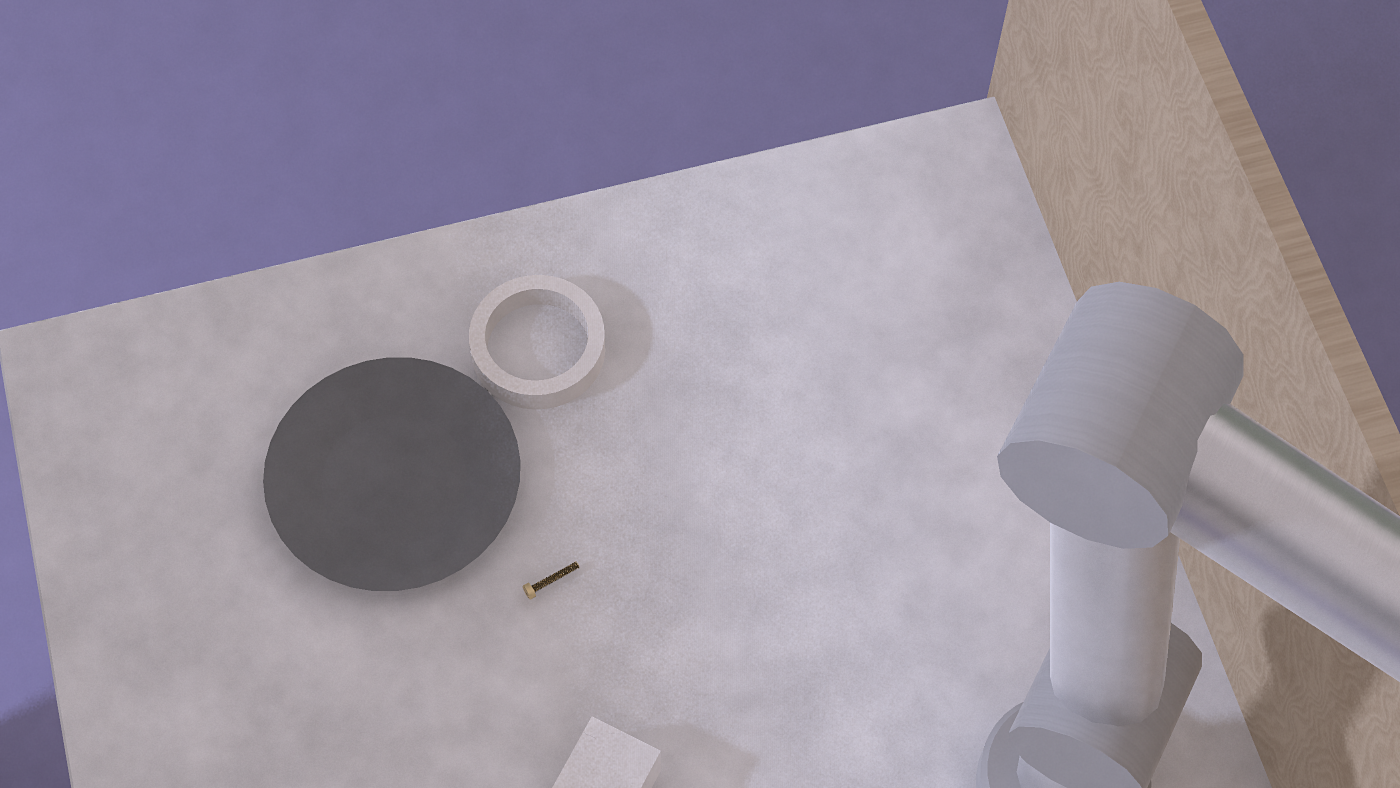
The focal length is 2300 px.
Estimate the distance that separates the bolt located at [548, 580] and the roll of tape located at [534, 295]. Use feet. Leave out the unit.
0.7
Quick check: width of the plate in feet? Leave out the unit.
0.6
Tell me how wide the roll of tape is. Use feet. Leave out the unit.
0.3
